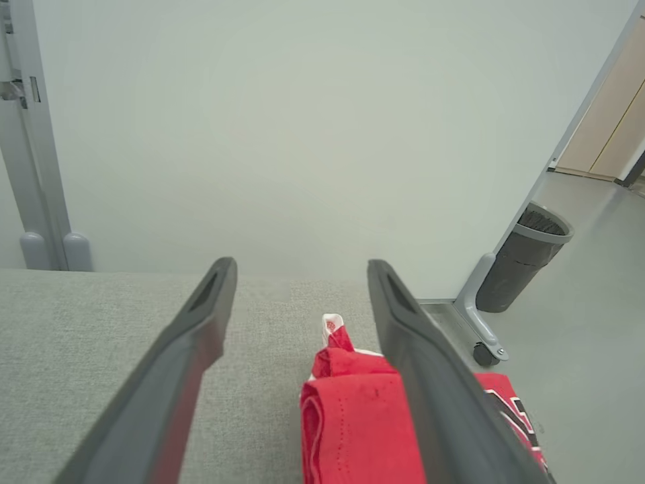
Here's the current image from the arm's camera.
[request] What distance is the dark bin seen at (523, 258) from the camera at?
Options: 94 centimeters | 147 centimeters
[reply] 94 centimeters
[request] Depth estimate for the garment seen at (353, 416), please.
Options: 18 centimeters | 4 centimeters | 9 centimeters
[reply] 18 centimeters
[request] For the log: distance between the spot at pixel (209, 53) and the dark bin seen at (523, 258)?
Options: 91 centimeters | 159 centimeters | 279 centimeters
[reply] 91 centimeters
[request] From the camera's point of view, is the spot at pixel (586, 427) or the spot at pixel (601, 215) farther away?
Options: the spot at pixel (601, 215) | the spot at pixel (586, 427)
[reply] the spot at pixel (601, 215)
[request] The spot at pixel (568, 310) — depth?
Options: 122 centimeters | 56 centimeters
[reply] 122 centimeters
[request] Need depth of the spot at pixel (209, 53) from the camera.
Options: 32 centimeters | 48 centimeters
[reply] 48 centimeters
